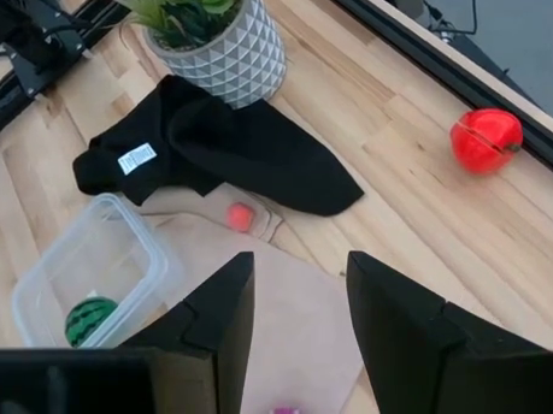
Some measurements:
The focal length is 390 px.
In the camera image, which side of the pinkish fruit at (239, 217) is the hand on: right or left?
Right
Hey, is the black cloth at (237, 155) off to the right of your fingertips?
No
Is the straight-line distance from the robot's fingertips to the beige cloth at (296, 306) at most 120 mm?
No
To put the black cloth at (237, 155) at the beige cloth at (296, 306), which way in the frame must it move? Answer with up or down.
Down
